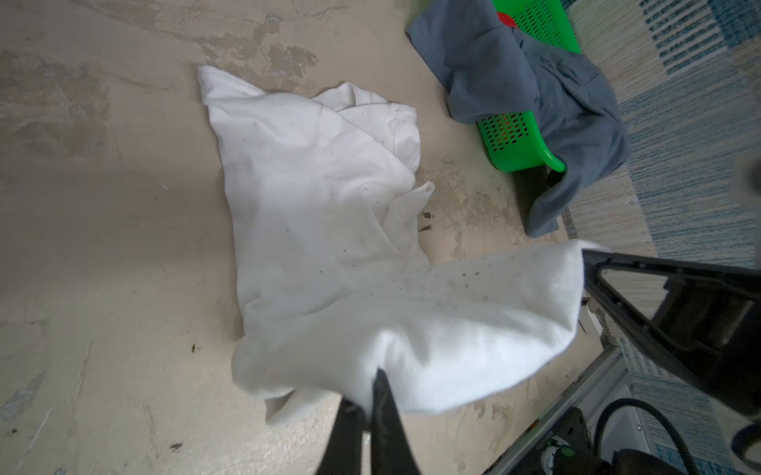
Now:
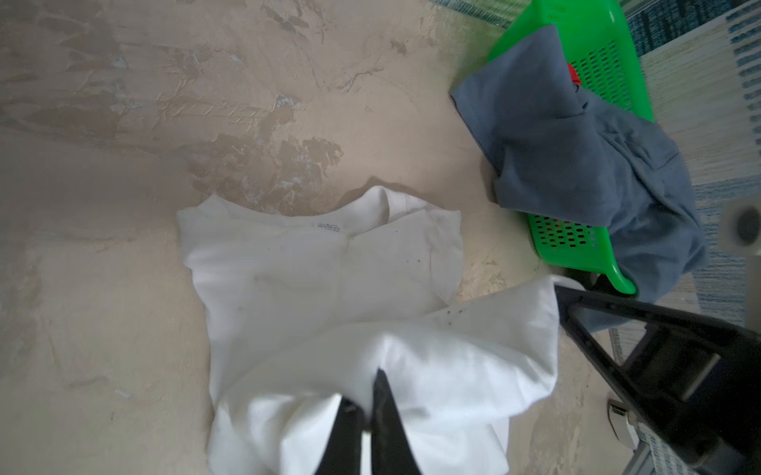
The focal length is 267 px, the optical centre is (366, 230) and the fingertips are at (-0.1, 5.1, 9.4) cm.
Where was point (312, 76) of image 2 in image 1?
[292, 5]
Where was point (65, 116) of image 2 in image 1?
[122, 6]
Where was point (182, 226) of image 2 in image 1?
[202, 77]
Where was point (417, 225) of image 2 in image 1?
[379, 111]
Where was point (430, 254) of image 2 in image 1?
[393, 135]
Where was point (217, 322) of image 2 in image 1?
[228, 151]
